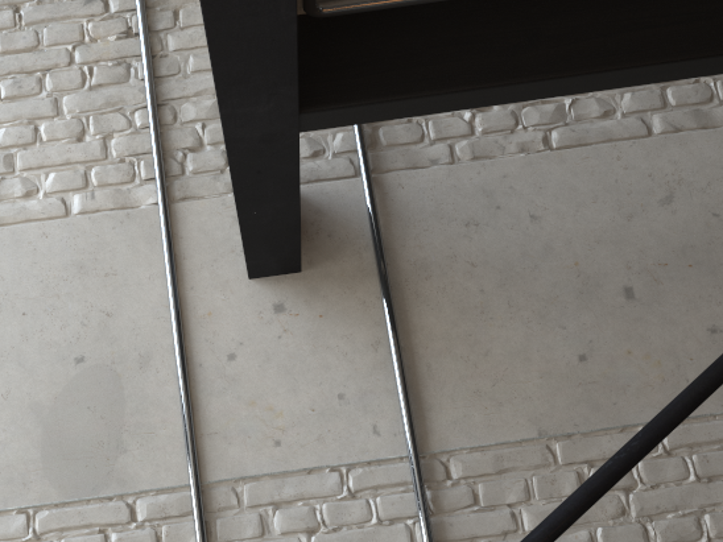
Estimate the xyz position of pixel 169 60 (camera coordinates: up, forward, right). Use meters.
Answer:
(0.61, 3.35, -0.56)

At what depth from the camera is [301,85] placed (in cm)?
222

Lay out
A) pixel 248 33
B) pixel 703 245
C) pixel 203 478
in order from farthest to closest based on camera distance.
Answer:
pixel 703 245 → pixel 203 478 → pixel 248 33

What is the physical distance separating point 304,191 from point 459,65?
1.08 meters

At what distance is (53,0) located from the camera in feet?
11.1

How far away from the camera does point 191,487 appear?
2.99 metres

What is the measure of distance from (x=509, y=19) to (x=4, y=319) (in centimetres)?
163

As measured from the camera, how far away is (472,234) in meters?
3.24

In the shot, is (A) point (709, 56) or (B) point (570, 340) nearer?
(A) point (709, 56)

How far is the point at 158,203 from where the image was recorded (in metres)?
3.20

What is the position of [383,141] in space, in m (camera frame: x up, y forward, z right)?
(0.36, 3.31, 0.06)

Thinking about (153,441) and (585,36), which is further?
(153,441)

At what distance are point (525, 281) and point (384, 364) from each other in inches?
17.6

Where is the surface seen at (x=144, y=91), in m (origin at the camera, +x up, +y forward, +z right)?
(0.52, 3.32, -0.62)

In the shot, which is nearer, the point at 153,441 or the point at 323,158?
the point at 153,441

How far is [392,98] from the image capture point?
2215mm

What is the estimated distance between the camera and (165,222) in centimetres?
318

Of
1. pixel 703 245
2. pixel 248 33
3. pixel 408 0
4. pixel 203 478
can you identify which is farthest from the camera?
pixel 703 245

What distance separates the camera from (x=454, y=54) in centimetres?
225

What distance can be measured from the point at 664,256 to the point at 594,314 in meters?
0.25

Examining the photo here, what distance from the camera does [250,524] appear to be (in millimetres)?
2992

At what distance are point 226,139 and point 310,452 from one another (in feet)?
3.62

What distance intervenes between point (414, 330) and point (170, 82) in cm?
100
